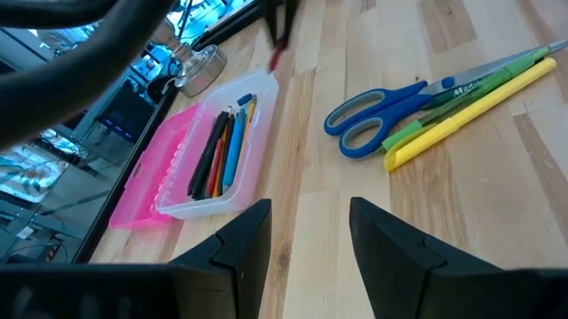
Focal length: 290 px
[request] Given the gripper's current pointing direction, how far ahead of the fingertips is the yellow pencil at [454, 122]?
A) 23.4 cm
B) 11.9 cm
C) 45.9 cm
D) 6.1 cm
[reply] B
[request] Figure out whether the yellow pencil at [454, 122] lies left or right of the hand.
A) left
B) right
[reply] B
